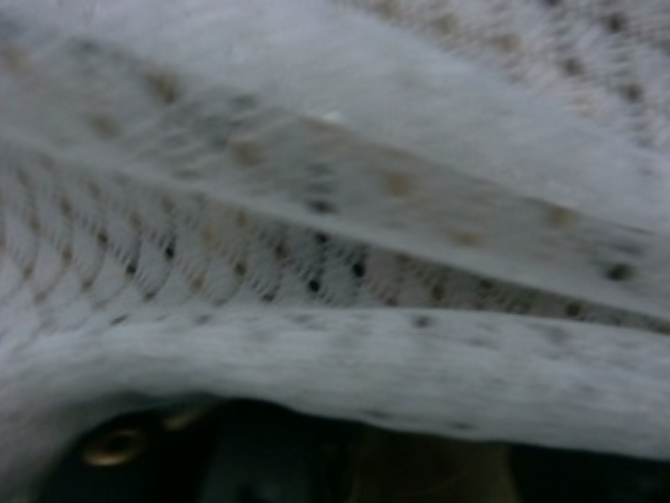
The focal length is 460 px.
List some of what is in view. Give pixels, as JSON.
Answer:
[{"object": "cloth", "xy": [354, 158]}]

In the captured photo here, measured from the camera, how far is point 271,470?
0.06m

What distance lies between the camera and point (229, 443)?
60 mm

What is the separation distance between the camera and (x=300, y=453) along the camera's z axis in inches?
2.32

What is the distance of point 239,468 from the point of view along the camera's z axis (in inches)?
2.22

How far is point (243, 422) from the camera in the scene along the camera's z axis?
63 millimetres

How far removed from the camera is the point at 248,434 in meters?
0.06
